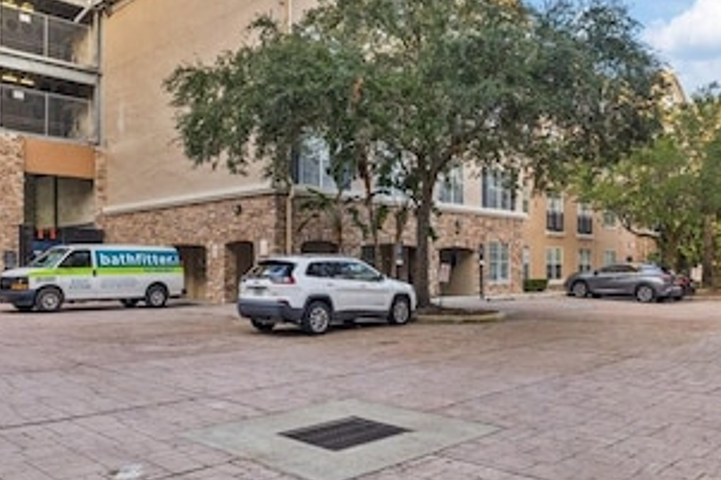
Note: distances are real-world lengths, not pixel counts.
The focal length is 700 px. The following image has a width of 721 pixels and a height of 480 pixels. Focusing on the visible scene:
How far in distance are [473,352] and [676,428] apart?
5456mm

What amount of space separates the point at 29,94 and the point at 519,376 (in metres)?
27.2

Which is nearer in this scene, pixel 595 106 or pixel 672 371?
pixel 672 371

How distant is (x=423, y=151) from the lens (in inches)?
713

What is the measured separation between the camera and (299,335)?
563 inches

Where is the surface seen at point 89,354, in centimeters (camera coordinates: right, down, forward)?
(-435, 186, 1117)

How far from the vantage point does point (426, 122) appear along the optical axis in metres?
16.8

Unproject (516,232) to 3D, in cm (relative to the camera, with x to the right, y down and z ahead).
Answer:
(743, -29, 3318)

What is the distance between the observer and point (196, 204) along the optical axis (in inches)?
998

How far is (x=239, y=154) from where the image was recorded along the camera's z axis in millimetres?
18506

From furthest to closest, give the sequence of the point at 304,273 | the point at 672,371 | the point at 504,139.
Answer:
the point at 504,139
the point at 304,273
the point at 672,371

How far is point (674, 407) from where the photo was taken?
280 inches

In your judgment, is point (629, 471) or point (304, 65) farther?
point (304, 65)

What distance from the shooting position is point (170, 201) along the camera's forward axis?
26.4m

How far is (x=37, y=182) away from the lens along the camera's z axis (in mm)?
32955

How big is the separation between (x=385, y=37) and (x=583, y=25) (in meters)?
4.95

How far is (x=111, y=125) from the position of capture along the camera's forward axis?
30.7 metres

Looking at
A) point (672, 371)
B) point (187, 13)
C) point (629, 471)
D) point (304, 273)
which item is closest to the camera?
point (629, 471)

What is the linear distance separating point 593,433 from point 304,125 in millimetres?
12152

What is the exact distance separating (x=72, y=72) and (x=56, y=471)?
29341 millimetres

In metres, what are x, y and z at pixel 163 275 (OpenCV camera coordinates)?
(-6.53, 1.22, 23.22)

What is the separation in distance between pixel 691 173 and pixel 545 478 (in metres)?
29.6

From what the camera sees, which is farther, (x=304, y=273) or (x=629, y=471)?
(x=304, y=273)
